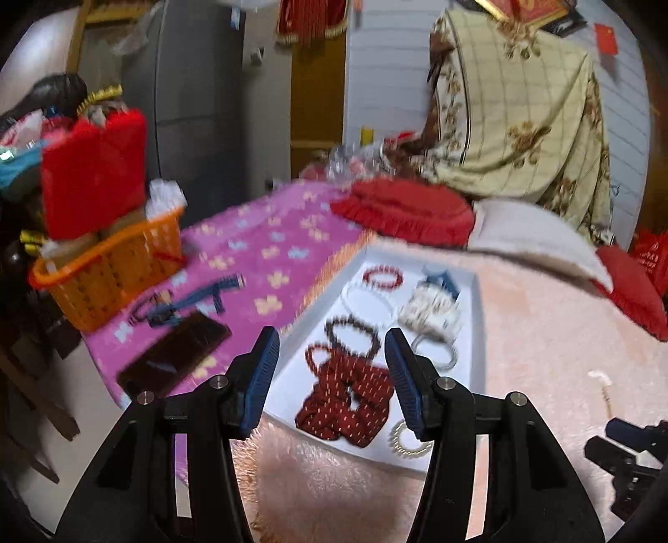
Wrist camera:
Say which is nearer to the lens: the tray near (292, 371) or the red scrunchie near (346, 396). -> the red scrunchie
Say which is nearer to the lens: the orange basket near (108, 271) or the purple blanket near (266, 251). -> the orange basket
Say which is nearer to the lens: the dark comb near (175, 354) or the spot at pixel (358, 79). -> the dark comb near (175, 354)
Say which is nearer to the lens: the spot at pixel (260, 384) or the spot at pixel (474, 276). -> the spot at pixel (260, 384)
